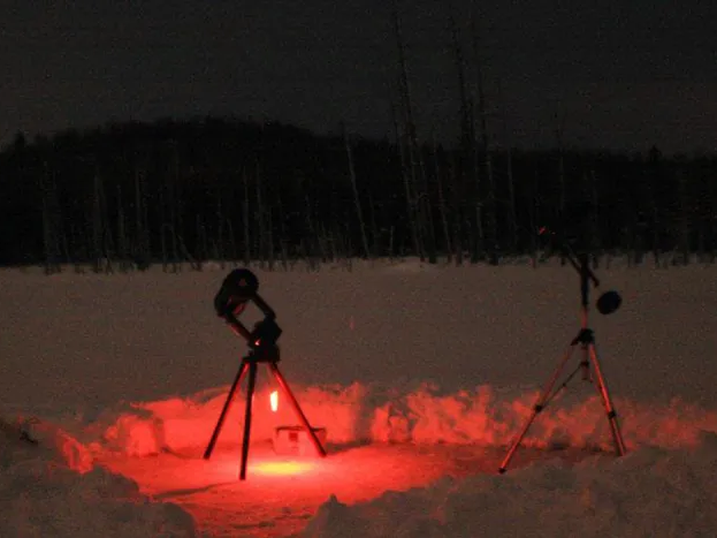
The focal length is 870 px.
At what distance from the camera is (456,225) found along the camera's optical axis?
15012 millimetres

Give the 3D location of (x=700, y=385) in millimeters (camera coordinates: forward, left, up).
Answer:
(8344, -3278, -1115)

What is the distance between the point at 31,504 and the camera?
4117 mm

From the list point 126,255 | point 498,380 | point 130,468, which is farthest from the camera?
point 126,255

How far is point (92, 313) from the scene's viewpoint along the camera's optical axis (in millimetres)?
13538

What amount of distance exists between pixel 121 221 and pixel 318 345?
36.1 feet

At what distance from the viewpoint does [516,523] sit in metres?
3.62

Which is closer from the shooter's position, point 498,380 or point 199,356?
point 498,380

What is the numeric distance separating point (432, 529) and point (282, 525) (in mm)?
1227

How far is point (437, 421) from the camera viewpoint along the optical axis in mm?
6613

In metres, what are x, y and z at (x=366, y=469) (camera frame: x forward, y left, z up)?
(5.78, -0.05, -1.33)

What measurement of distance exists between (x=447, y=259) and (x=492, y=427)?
9.15 m

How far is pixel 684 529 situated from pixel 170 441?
4.11m

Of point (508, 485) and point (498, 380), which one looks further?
point (498, 380)

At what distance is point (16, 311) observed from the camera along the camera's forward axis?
14.0 m

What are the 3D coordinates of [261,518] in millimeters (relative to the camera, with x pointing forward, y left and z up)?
(4699, 520, -1344)

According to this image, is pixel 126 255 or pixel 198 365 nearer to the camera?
pixel 198 365

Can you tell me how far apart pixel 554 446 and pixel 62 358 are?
6851 mm

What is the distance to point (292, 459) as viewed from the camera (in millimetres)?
6082

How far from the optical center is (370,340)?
11.3m

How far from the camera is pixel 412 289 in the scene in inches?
498

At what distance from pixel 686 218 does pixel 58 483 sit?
14100 millimetres

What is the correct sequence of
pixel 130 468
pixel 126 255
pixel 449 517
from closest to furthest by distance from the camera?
pixel 449 517, pixel 130 468, pixel 126 255
